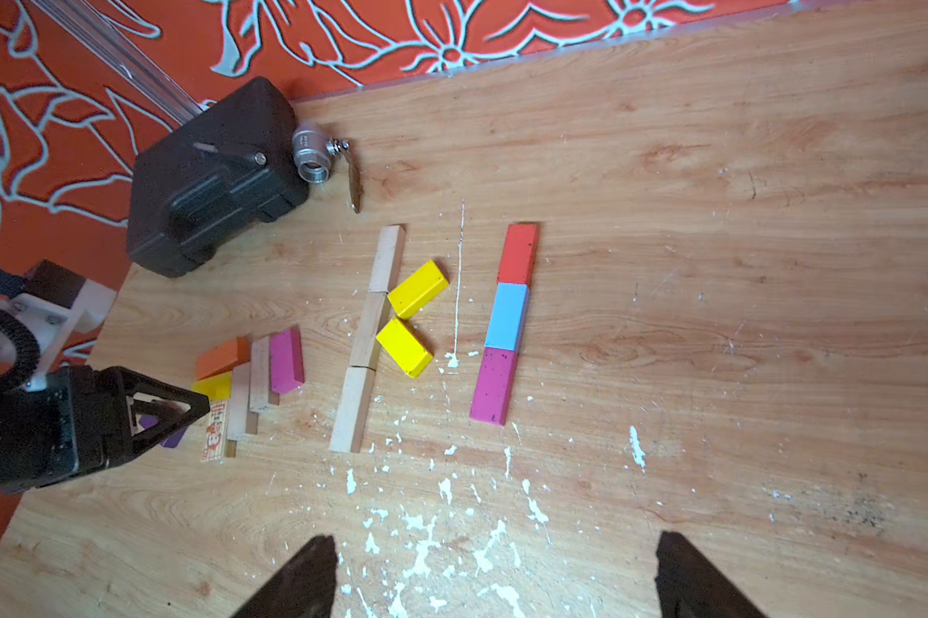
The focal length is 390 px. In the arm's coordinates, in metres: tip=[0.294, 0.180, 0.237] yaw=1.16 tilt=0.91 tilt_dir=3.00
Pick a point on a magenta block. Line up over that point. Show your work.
Magenta block: at (499, 362)
Going straight down, the gripper lands at: (593, 528)
Error right in the picture ≈ -0.069 m
Error up in the picture ≈ 0.124 m
Picture right, in the arm's axes = (cos(yaw), sin(yaw)) = (cos(1.16), sin(1.16)) = (0.399, 0.917)
Picture up, in the arm's axes = (-sin(yaw), cos(yaw)) = (-0.917, 0.399)
Move = error right · picture right + error up · picture up = -0.069 · (0.399, 0.917) + 0.124 · (-0.917, 0.399) = (-0.141, -0.014) m
New position = tip + move = (0.294, 0.180) + (-0.141, -0.014) = (0.153, 0.166) m
Length of the move = √((-0.141)² + (-0.014)²) = 0.142 m
Lined up before the move (within 0.02 m)? 0.142 ≥ 0.02, so no
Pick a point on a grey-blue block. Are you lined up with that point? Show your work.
Grey-blue block: at (510, 302)
Going straight down, the gripper lands at: (593, 528)
Error right in the picture ≈ -0.057 m
Error up in the picture ≈ 0.177 m
Picture right, in the arm's axes = (cos(yaw), sin(yaw)) = (cos(1.16), sin(1.16)) = (0.399, 0.917)
Picture up, in the arm's axes = (-sin(yaw), cos(yaw)) = (-0.917, 0.399)
Move = error right · picture right + error up · picture up = -0.057 · (0.399, 0.917) + 0.177 · (-0.917, 0.399) = (-0.185, 0.018) m
New position = tip + move = (0.294, 0.180) + (-0.185, 0.018) = (0.109, 0.198) m
Length of the move = √((-0.185)² + 0.018²) = 0.186 m
Lined up (within 0.02 m)? 0.186 ≥ 0.02, so no
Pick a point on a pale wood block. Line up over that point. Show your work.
Pale wood block: at (345, 440)
Going straight down, the gripper lands at: (593, 528)
Error right in the picture ≈ -0.220 m
Error up in the picture ≈ 0.066 m
Picture right, in the arm's axes = (cos(yaw), sin(yaw)) = (cos(1.16), sin(1.16)) = (0.399, 0.917)
Picture up, in the arm's axes = (-sin(yaw), cos(yaw)) = (-0.917, 0.399)
Move = error right · picture right + error up · picture up = -0.220 · (0.399, 0.917) + 0.066 · (-0.917, 0.399) = (-0.148, -0.175) m
New position = tip + move = (0.294, 0.180) + (-0.148, -0.175) = (0.146, 0.005) m
Length of the move = √((-0.148)² + (-0.175)²) = 0.229 m
Lined up before the move (within 0.02 m)? 0.229 ≥ 0.02, so no
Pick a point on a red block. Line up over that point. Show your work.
Red block: at (518, 256)
Going straight down, the gripper lands at: (593, 528)
Error right in the picture ≈ -0.050 m
Error up in the picture ≈ 0.222 m
Picture right, in the arm's axes = (cos(yaw), sin(yaw)) = (cos(1.16), sin(1.16)) = (0.399, 0.917)
Picture up, in the arm's axes = (-sin(yaw), cos(yaw)) = (-0.917, 0.399)
Move = error right · picture right + error up · picture up = -0.050 · (0.399, 0.917) + 0.222 · (-0.917, 0.399) = (-0.224, 0.043) m
New position = tip + move = (0.294, 0.180) + (-0.224, 0.043) = (0.070, 0.223) m
Length of the move = √((-0.224)² + 0.043²) = 0.228 m
Lined up before the move (within 0.02 m)? 0.228 ≥ 0.02, so no
